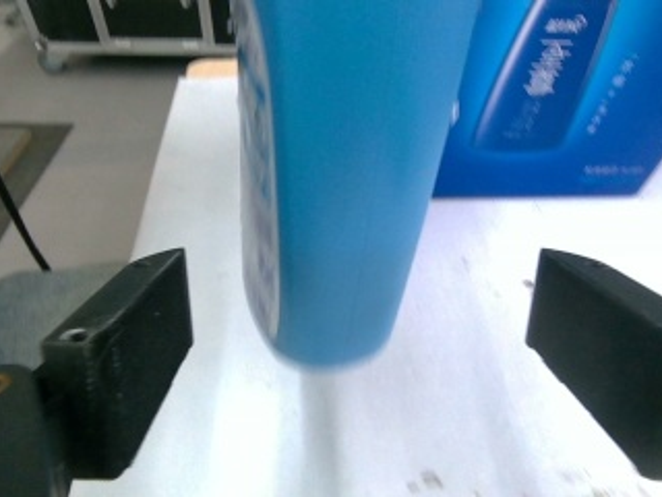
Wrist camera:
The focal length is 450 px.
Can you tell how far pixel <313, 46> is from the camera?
It's roughly 3.0 inches from the lens.
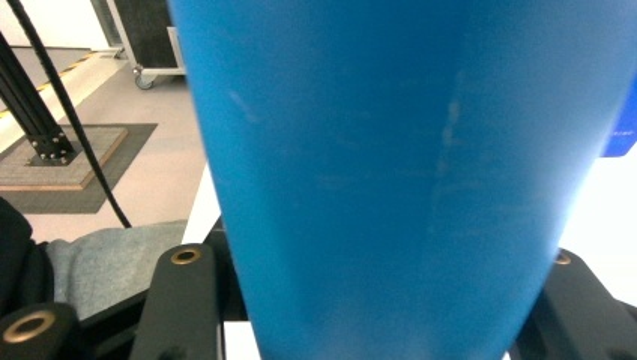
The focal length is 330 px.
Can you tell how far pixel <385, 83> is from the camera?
It's roughly 1.4 inches from the lens.
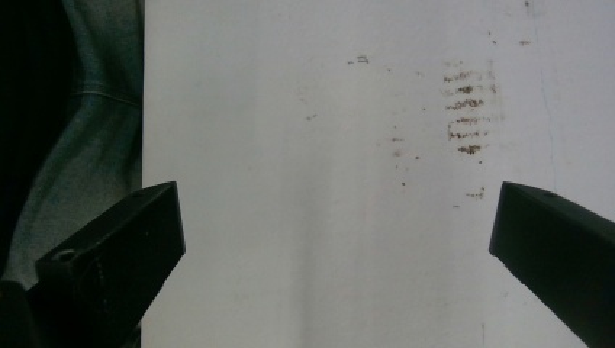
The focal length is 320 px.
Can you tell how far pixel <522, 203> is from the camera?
It's roughly 3.3 inches from the lens.
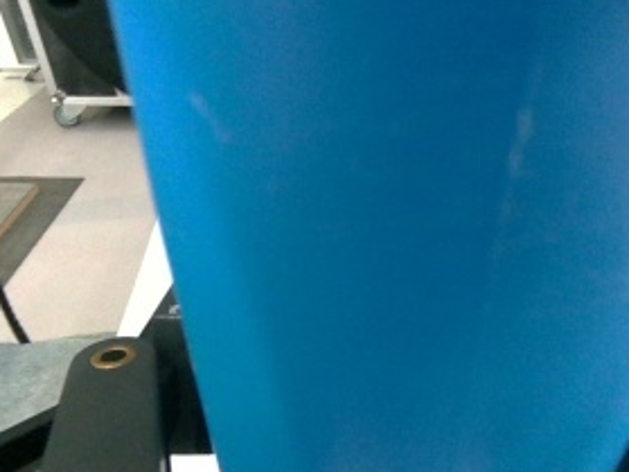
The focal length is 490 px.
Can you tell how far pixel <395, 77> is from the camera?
It's roughly 1.4 inches from the lens.
